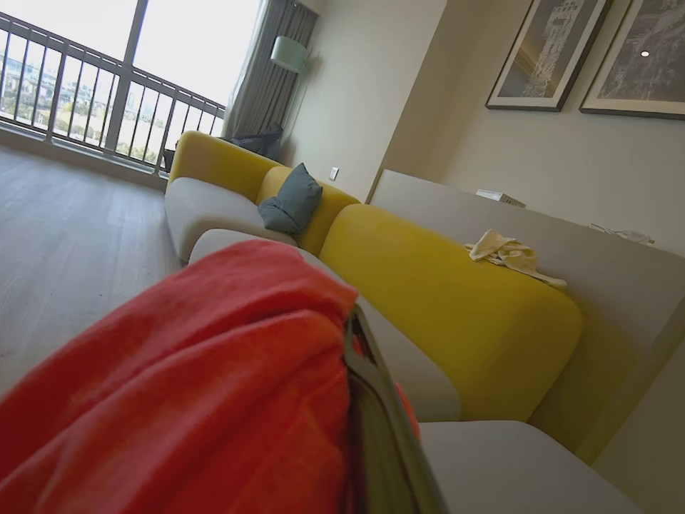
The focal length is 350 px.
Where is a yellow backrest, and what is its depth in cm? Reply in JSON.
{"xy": [490, 322], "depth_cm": 88.0}
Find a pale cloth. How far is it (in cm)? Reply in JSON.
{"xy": [496, 248], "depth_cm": 100.2}
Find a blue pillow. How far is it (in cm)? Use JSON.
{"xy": [287, 209], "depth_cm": 179.4}
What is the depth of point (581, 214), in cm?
128.1
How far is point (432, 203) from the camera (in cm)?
151.1
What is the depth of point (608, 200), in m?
1.22
